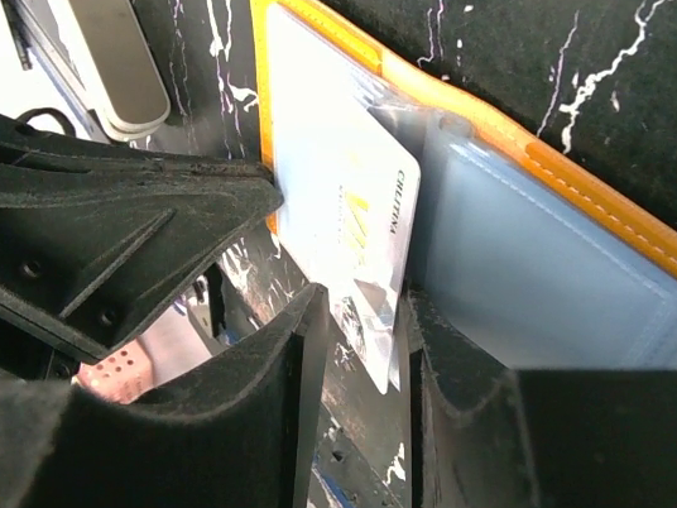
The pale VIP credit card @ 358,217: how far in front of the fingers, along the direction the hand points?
~0.014 m
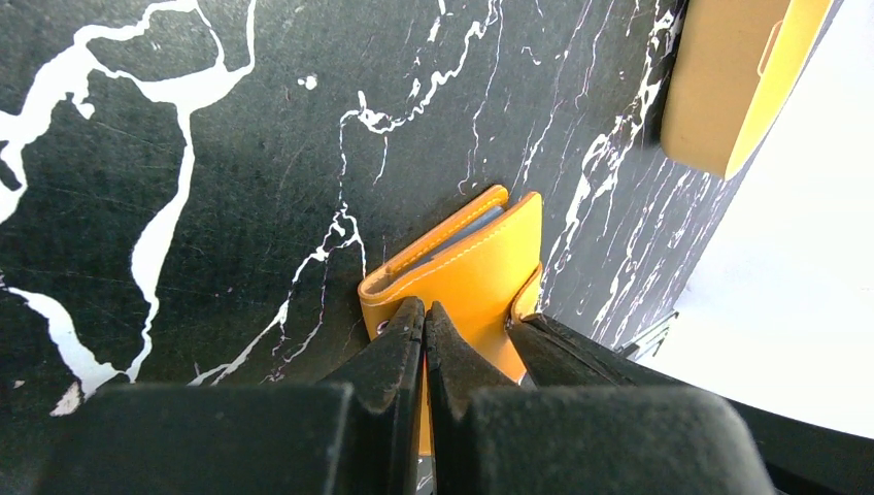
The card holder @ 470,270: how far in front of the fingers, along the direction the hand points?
~0.013 m
